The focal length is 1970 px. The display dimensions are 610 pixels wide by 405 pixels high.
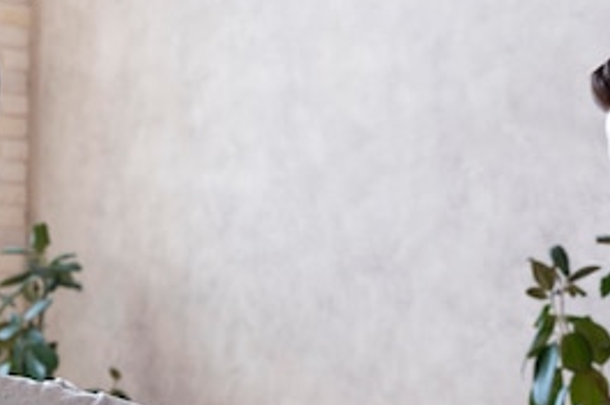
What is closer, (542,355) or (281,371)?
(542,355)

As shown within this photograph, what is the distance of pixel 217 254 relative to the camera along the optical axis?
4.73 m

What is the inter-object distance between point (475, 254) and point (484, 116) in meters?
0.29

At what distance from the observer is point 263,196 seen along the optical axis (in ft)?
15.2

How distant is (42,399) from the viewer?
2.12 meters

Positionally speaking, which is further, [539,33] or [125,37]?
[125,37]

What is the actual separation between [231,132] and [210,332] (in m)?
0.49

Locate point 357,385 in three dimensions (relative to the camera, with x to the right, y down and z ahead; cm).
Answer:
(12, 41, 437)

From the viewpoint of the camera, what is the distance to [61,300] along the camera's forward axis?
17.0 feet

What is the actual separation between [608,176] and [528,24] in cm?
38

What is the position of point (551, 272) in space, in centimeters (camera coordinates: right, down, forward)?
(46, 13, 365)

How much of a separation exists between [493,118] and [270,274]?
2.53ft

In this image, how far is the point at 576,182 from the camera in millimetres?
3917

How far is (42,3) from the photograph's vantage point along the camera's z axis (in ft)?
17.4

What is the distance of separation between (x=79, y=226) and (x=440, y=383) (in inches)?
52.7

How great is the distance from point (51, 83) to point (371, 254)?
4.26 ft

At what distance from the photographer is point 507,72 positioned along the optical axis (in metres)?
4.07

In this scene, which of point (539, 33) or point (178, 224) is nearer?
point (539, 33)

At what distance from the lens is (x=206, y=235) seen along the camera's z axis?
4769mm

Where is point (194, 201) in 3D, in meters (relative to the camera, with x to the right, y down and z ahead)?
(-0.27, 0.00, 4.80)

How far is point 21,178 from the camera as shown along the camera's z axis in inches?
209
